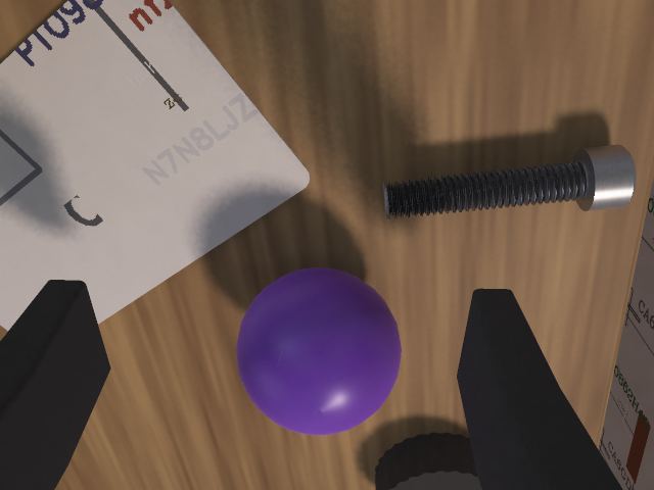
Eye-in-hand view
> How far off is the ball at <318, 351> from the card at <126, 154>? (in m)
approximately 0.056 m
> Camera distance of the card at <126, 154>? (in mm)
approximately 120 mm
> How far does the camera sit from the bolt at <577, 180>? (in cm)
approximately 11.3 cm
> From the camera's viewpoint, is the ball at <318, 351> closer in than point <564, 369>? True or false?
true
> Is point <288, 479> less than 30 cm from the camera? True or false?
true
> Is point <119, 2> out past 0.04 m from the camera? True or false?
true
